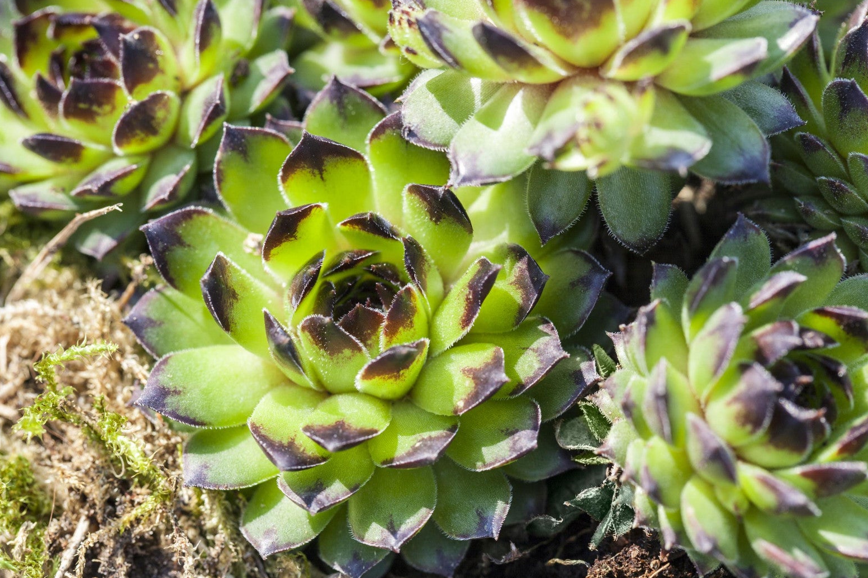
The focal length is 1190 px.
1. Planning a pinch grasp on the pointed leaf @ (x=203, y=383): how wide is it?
0.012 m.
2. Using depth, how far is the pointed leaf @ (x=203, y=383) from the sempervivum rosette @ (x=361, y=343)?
0.025 m.
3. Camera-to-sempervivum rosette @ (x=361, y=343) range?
0.175 m.
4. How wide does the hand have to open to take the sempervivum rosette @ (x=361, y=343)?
0.070 m.
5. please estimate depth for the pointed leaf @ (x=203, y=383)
0.180 m.
